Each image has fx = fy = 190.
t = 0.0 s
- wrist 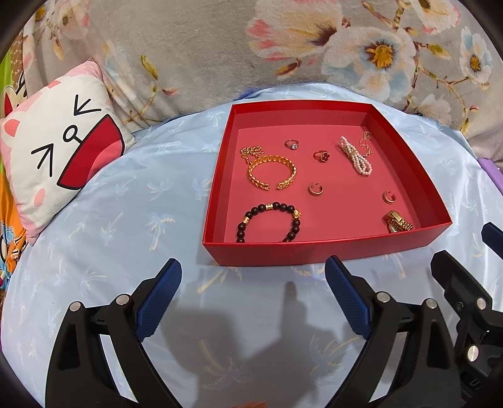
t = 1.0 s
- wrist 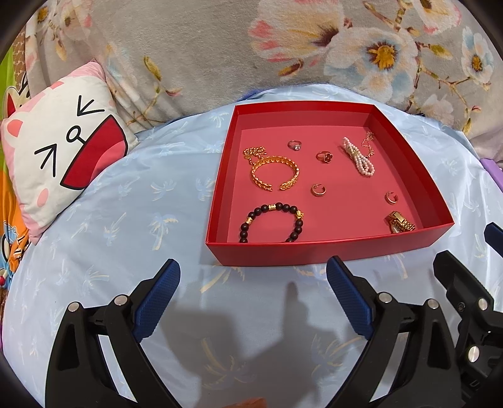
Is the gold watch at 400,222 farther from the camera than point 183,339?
yep
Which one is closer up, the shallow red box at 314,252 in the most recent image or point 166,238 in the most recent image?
the shallow red box at 314,252 in the most recent image
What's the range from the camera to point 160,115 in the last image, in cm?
41.1 centimetres
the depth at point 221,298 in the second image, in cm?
15.3 centimetres
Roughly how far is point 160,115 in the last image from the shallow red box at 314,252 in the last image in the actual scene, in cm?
46.7 centimetres
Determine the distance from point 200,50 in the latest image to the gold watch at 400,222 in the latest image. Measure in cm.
42.9 centimetres
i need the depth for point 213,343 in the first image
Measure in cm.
12.3 centimetres
